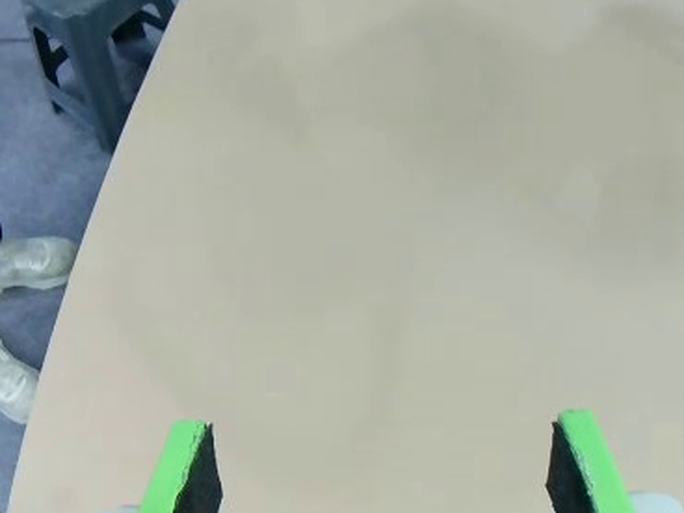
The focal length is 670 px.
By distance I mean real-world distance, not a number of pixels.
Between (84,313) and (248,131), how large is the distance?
19.7 cm

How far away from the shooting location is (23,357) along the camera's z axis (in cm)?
139.3

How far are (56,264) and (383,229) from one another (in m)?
1.158

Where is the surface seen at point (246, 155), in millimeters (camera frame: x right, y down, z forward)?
(-77, -81, 532)

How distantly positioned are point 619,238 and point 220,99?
1.145 ft

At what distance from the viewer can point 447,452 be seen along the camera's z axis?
422 millimetres

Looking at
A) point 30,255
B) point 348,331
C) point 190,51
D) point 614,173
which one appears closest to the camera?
point 348,331

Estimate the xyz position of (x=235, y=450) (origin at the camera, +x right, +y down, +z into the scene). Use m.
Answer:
(-0.071, 0.126, 0.424)

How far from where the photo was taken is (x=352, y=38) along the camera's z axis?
59.3 cm

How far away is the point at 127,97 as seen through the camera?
154.2cm

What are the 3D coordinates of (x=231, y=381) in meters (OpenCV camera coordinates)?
(-0.075, 0.084, 0.446)

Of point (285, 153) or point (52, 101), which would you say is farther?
point (52, 101)

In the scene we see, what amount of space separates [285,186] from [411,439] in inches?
8.46

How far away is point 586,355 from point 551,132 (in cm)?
19.8

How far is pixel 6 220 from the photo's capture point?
1553mm

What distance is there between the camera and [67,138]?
1.666 m

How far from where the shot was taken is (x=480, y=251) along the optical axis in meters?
0.490

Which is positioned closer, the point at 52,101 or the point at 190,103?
the point at 190,103

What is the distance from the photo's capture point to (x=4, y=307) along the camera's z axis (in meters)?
1.450

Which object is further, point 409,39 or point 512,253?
point 409,39

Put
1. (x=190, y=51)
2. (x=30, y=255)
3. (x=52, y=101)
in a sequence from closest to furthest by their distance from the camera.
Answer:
(x=190, y=51) < (x=30, y=255) < (x=52, y=101)

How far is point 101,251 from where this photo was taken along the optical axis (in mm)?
494

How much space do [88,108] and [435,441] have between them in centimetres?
145.0
